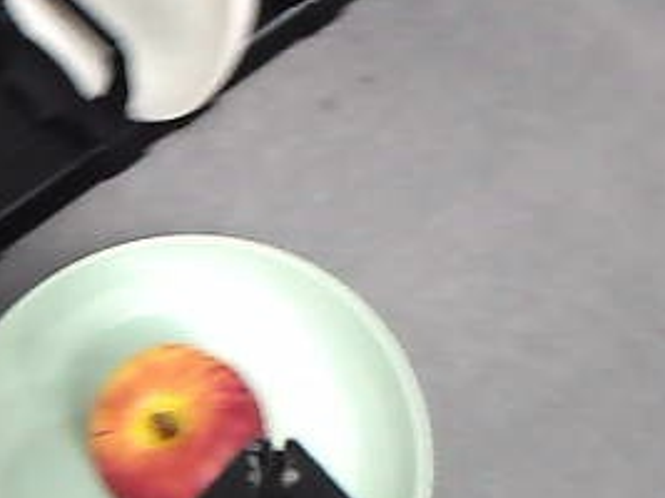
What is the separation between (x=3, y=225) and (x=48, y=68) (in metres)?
0.086

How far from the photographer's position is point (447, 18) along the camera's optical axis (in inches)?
23.94

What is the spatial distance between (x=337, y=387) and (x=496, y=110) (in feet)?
0.576

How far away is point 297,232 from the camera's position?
544 mm

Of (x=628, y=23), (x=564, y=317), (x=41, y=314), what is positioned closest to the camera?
(x=41, y=314)

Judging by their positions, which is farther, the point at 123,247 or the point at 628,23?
the point at 628,23

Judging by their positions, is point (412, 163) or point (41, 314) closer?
point (41, 314)

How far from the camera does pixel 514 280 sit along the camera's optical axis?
539 millimetres

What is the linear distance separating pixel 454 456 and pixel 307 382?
0.235 ft

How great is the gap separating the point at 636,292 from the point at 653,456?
0.079 metres

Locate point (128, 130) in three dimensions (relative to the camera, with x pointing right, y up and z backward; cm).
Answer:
(-9.8, 5.7, -53.7)

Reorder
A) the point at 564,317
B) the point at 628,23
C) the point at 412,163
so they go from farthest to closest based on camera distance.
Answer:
the point at 628,23
the point at 412,163
the point at 564,317

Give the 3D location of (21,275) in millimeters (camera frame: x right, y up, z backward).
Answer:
(-147, -12, -528)

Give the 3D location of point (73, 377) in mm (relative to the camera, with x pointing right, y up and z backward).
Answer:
(-116, -57, -499)

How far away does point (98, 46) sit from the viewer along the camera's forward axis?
1.699 feet

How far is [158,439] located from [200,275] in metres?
0.108

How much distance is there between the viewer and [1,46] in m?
0.565

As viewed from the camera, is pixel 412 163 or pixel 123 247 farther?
pixel 412 163

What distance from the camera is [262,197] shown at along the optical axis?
55.2 cm

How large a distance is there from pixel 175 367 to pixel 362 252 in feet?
0.443

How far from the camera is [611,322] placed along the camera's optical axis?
53.1 centimetres

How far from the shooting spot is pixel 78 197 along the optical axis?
54.8 centimetres

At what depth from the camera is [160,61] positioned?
0.520 metres
